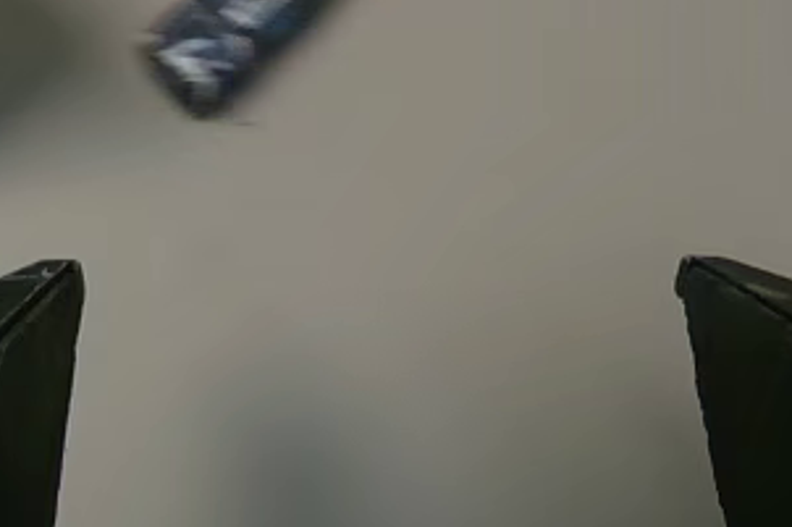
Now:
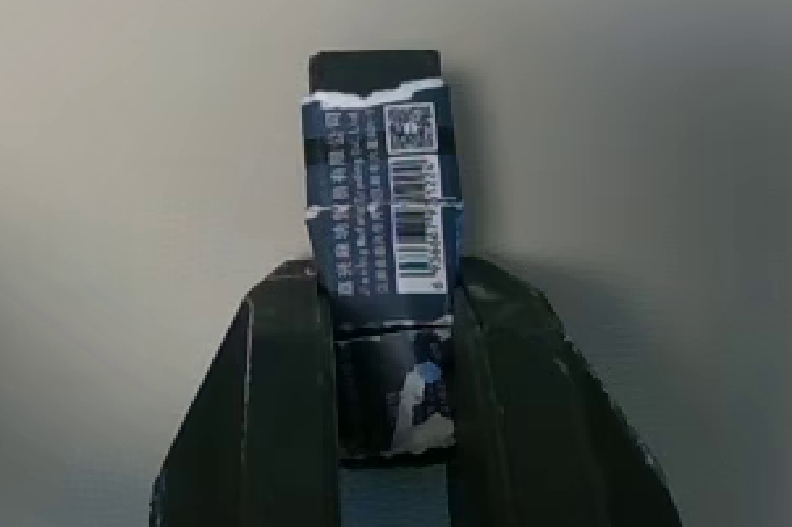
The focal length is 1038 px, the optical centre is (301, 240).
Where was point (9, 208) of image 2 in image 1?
out of view
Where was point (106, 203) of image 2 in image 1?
out of view
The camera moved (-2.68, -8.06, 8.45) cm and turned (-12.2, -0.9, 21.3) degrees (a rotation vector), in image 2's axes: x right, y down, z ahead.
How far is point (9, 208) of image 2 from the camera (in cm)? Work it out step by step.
Match in image 1: out of view, so can't triangulate
Depth ~ 12.1 cm
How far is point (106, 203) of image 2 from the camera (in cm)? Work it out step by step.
Match in image 1: out of view, so can't triangulate
Depth ~ 12.1 cm
